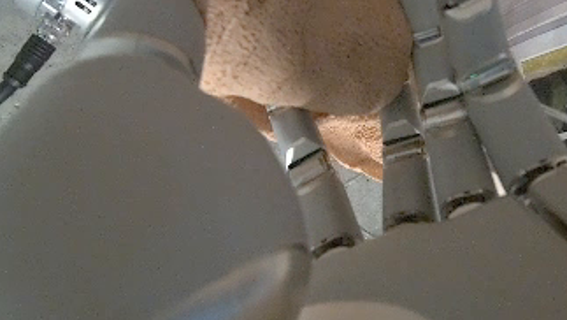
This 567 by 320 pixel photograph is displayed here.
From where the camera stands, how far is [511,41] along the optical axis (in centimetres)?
60.3

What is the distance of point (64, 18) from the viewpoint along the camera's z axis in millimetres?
258

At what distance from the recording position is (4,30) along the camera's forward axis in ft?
2.269

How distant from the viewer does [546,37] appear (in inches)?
21.45

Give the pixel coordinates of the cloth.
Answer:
(279,13)

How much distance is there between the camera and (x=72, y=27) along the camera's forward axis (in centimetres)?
26.3
